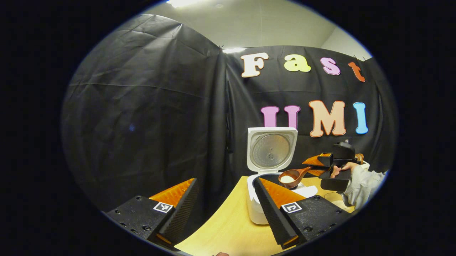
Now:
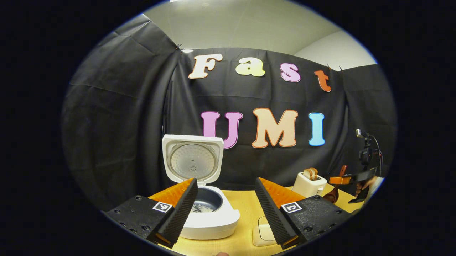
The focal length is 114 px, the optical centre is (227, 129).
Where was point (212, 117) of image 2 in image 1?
[272, 112]
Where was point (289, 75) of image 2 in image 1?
[330, 68]
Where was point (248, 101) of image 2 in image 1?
[302, 94]
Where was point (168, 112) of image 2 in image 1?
[230, 109]
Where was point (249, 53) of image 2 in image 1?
[290, 50]
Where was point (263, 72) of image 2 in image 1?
[309, 68]
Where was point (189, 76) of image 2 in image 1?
[242, 75]
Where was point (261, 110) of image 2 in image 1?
[315, 102]
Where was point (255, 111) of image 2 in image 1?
[310, 103]
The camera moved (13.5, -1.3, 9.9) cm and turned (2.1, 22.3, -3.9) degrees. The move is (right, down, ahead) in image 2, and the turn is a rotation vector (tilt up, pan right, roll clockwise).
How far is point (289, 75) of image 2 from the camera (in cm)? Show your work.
Same point in image 1: (330, 68)
Lens distortion: too large to triangulate
Depth: about 71.3 cm
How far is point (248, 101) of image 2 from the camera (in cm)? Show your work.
Same point in image 1: (302, 94)
Lens distortion: too large to triangulate
Depth: about 75.4 cm
